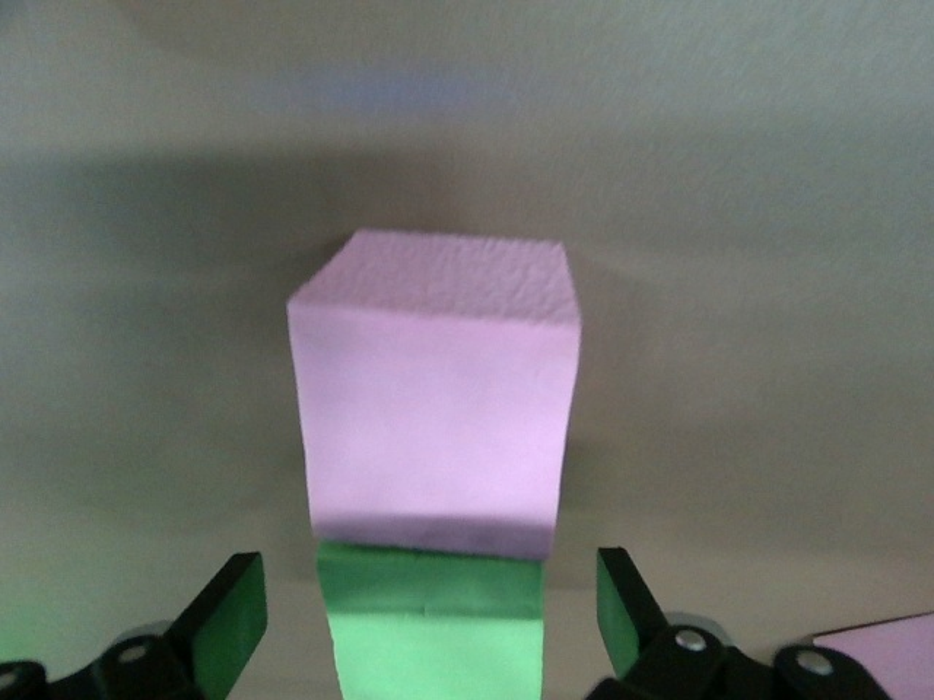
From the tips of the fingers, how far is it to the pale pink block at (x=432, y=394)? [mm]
65 millimetres
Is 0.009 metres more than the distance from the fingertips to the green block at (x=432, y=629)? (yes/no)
no
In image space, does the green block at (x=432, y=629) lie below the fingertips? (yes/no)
yes
